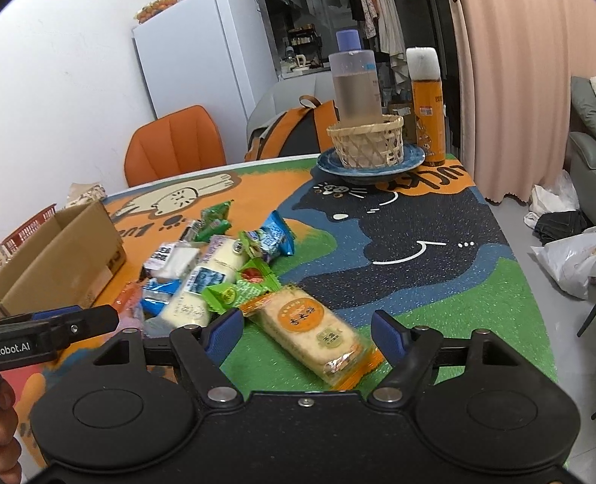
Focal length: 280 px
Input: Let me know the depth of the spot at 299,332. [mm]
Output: 177 mm.
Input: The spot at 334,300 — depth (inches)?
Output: 9 in.
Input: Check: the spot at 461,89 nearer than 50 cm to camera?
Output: No.
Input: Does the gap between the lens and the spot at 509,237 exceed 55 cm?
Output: Yes.
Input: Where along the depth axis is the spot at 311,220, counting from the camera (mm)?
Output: 336 mm.
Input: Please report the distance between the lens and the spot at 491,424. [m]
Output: 0.04 m.
